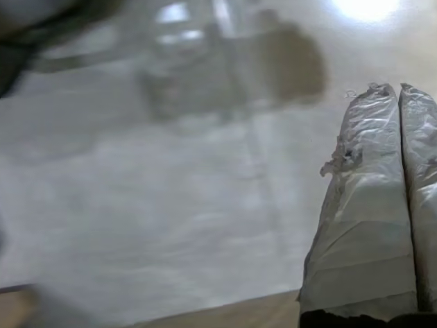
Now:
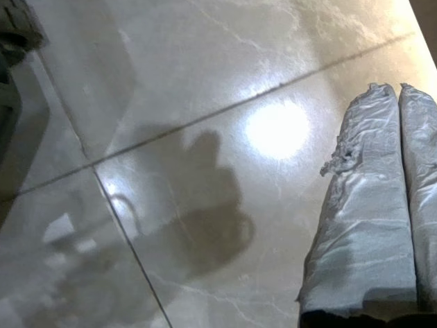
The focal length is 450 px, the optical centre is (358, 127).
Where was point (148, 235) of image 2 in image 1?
[242, 39]
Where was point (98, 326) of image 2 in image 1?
[193, 105]
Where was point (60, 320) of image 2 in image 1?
[164, 88]
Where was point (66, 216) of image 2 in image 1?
[179, 4]
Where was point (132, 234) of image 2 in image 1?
[230, 35]
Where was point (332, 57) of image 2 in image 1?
out of view
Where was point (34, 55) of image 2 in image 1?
out of view
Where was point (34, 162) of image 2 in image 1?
out of view
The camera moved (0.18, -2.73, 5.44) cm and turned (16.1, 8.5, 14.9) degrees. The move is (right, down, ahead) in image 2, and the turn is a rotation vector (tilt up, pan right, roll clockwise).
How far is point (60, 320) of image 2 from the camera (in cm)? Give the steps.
In image 1: (164, 88)
Lens distortion: small
Without the rotation = (164, 88) rotated by (-16.1, -8.5, -14.9) degrees = (84, 284)
Shift in y = 284 - 320 = -36 px
Pixels from centre = 284 - 127 = 157 px
Depth = (focal length * move down - pixels from centre * move ahead) / shift = (450 * (-2.73) - 157 * 5.44) / (-36) = (-1228.5 - 854.08) / (-36) = -2082.58 / (-36) = 57.8 cm
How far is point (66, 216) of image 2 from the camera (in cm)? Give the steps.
In image 1: (179, 4)
Lens distortion: small
Without the rotation = (179, 4) rotated by (-16.1, -8.5, -14.9) degrees = (91, 189)
Shift in y = 189 - 216 = -27 px
Pixels from centre = 189 - 127 = 62 px
Depth = (focal length * move down - pixels from centre * move ahead) / shift = (450 * (-2.73) - 62 * 5.44) / (-27) = (-1228.5 - 337.28) / (-27) = -1565.78 / (-27) = 58.0 cm
